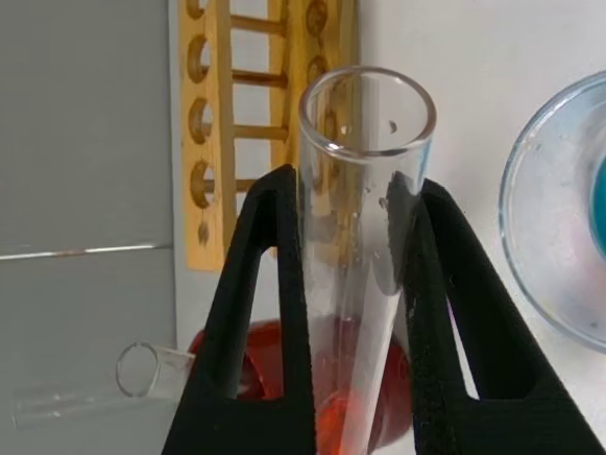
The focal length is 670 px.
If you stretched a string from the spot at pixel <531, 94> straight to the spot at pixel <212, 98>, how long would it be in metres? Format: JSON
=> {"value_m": 0.138}
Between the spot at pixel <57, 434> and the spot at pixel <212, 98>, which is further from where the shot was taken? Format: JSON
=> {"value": "spot at pixel <57, 434>"}
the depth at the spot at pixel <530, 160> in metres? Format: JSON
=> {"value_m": 0.271}
